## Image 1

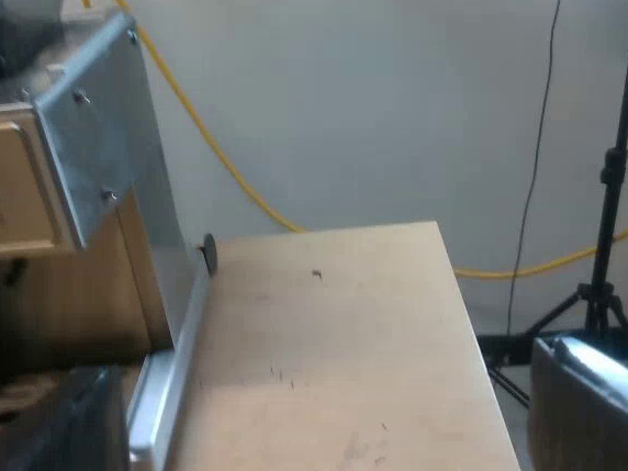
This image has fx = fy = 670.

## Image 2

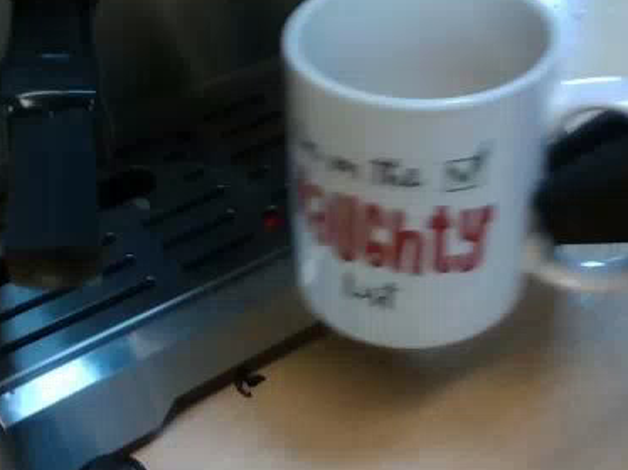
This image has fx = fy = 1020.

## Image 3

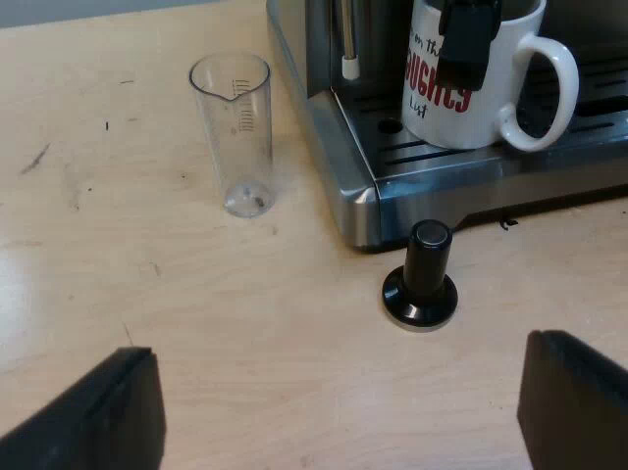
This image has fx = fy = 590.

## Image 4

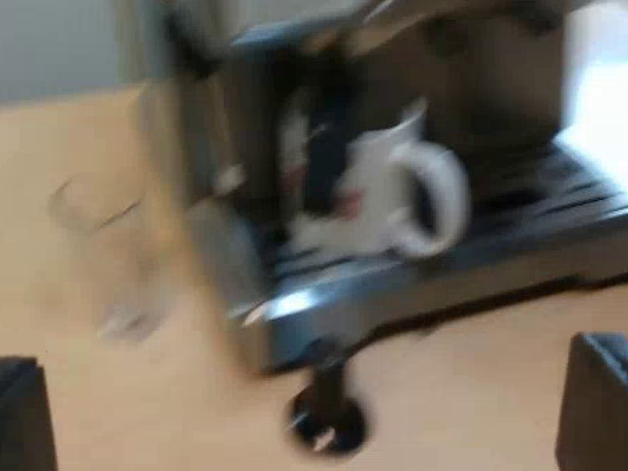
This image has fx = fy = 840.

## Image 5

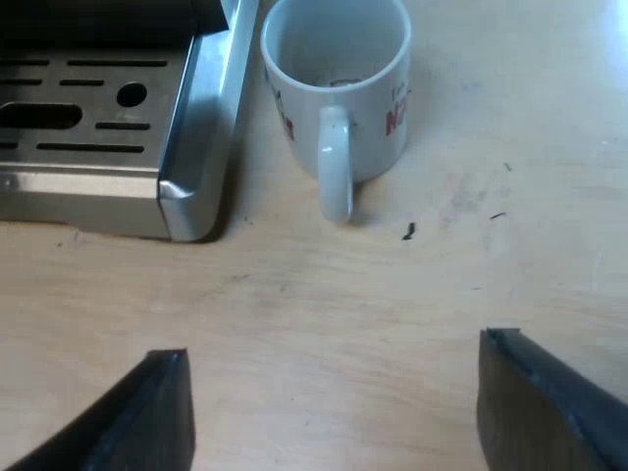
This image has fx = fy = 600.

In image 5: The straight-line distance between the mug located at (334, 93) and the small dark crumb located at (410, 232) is 10.7 cm.
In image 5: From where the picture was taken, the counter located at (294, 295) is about 36.3 cm away.
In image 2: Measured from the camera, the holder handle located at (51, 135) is 24.6 cm away.
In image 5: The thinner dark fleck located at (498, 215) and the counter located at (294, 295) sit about 13.6 cm from each other.
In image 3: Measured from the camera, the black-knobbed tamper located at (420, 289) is 36.9 cm away.
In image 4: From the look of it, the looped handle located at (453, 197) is 48.5 cm from the camera.
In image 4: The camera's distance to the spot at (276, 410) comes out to 50.8 cm.
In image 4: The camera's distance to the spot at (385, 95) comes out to 51.3 cm.
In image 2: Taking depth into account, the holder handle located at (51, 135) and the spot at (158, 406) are 17.3 cm apart.
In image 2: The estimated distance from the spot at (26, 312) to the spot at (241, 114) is 15.0 cm.
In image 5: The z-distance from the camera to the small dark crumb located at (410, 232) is 37.5 cm.
